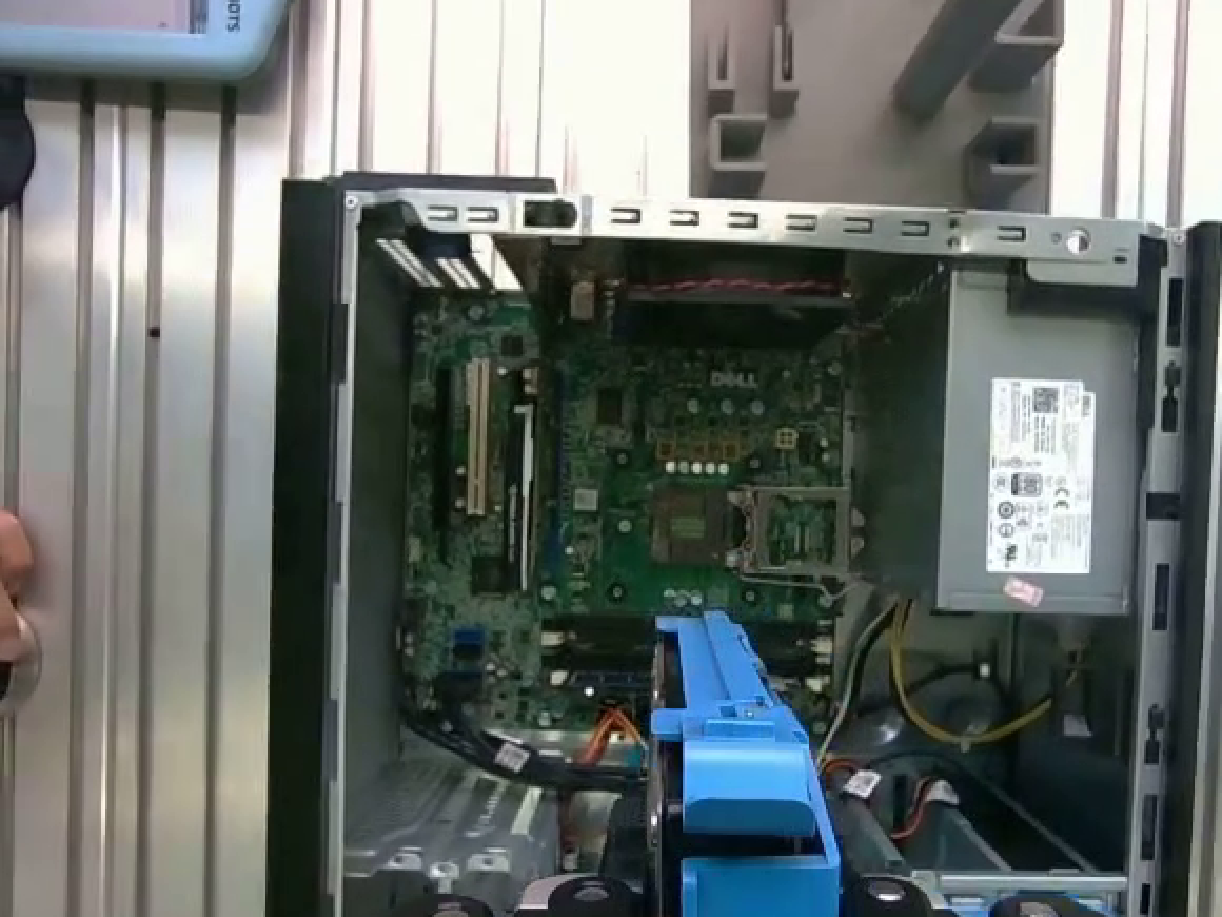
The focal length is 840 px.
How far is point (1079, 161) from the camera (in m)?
0.49
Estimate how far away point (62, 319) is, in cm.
48.3
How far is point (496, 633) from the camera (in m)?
0.47
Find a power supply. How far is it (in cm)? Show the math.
Location: (1012, 338)
Edges: (988, 610), (1014, 270)
Apparent size = sqrt((1014 - 988)^2 + (610 - 270)^2) = 341 px
Actual size: about 13.6 cm
Depth = focal length * actual size / apparent size = 840 * 13.6 / 341 = 33.5 cm
